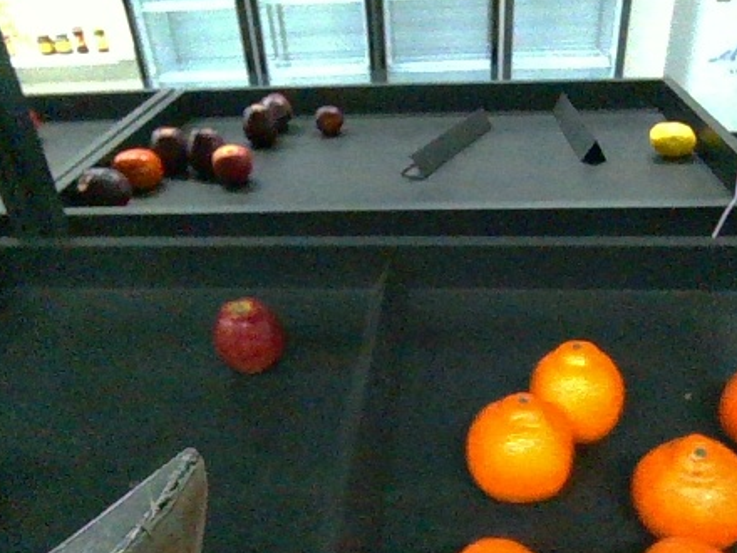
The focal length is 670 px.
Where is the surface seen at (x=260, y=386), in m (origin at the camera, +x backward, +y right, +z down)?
(-0.766, -0.122, 0.126)

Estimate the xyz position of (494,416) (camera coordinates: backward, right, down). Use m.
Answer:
(-0.575, 0.112, 0.124)

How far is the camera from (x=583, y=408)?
0.599 meters

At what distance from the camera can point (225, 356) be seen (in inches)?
30.65

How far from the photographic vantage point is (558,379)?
0.616m

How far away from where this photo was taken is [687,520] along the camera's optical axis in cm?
48.0

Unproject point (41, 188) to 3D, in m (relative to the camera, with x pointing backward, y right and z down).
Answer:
(-1.029, -0.478, -0.127)

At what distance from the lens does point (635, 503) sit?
529 mm

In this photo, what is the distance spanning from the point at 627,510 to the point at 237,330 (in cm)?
45.1

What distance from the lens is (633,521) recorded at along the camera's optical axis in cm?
54.9

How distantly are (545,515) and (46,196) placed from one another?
84.9cm

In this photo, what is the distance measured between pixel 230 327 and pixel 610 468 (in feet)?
1.431

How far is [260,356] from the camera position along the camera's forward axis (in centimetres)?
76.5

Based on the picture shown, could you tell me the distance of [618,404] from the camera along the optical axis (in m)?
0.614

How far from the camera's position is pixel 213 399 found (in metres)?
0.754

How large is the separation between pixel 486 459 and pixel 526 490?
4.2 centimetres
